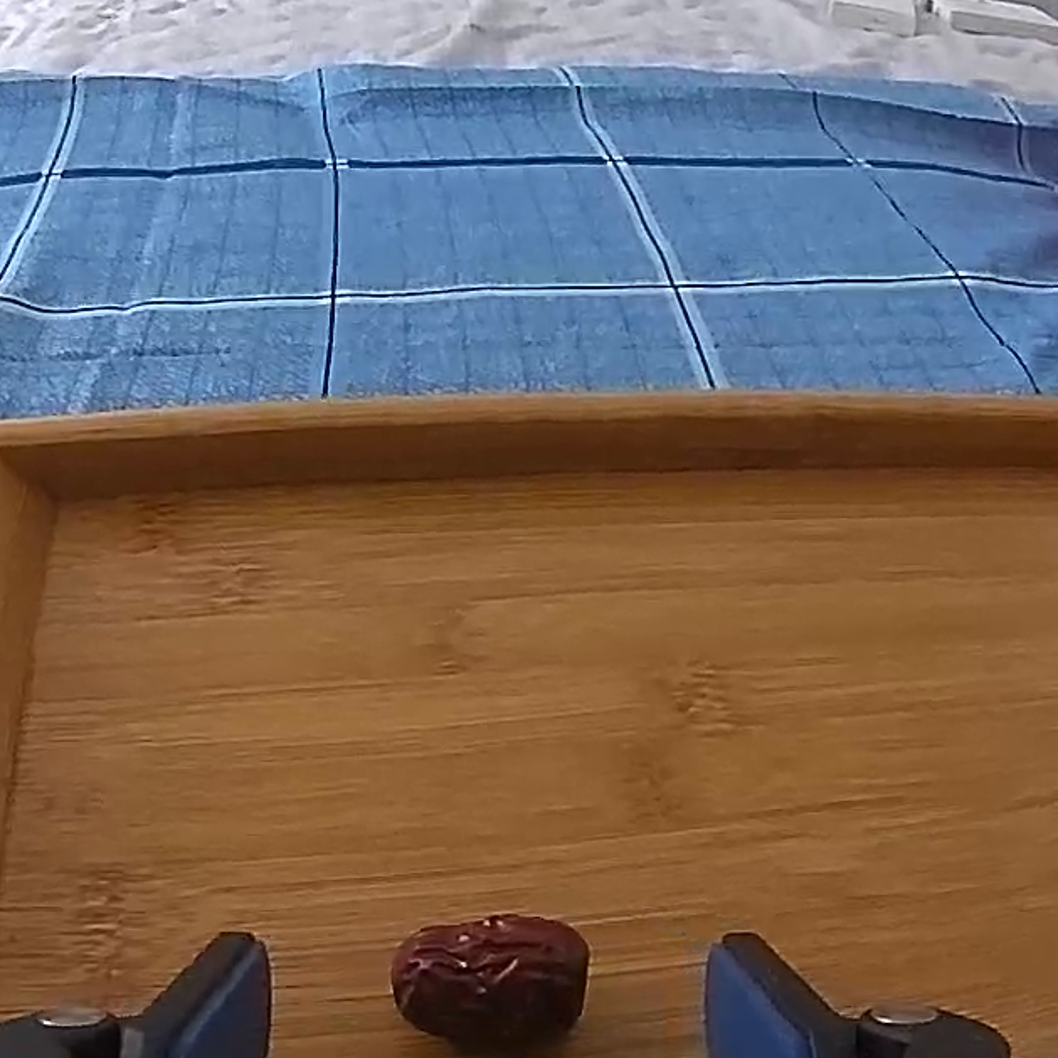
Locate the wooden tray and estimate the distance from the camera (inches). Not visible? Then just say "absent".
Answer: (671,671), 10 inches
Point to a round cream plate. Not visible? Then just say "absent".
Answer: absent
More than 0.6 inches wide: is that true of the dried red date? Not visible? Then just say "absent".
Answer: Yes
